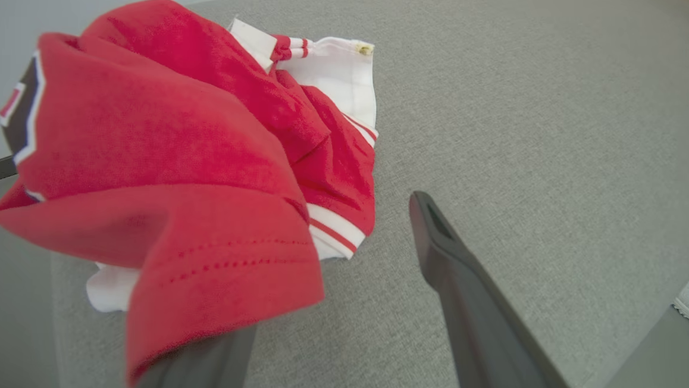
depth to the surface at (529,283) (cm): 18.3
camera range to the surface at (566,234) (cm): 20.3
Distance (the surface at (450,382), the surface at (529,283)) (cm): 7.8
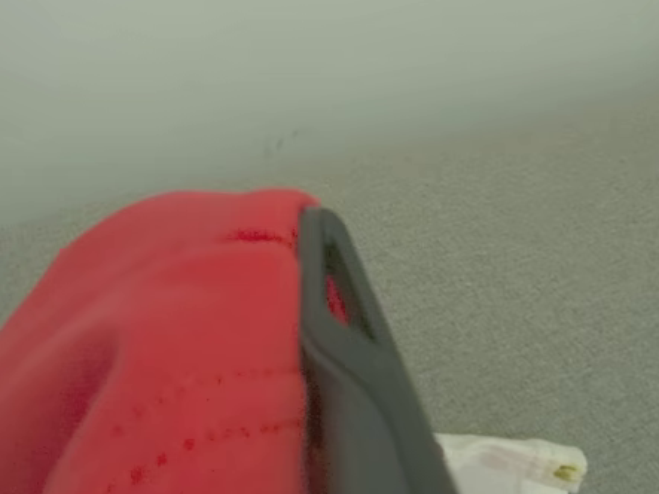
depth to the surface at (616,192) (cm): 42.5
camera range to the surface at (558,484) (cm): 27.7
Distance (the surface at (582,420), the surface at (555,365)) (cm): 2.7
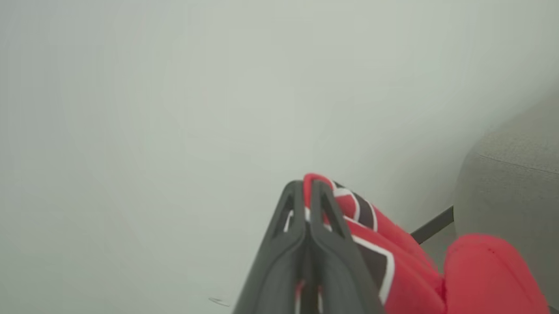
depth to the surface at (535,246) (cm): 41.9
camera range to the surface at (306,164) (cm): 62.9
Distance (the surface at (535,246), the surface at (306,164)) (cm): 39.3
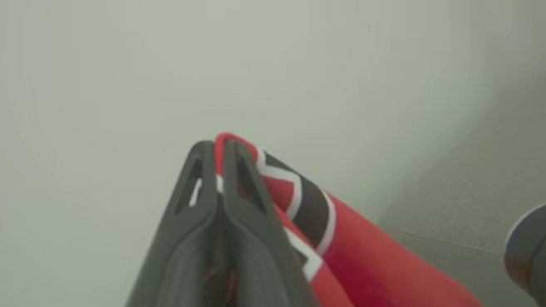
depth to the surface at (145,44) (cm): 63.5
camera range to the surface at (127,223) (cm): 64.4
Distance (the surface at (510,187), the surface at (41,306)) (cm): 67.7
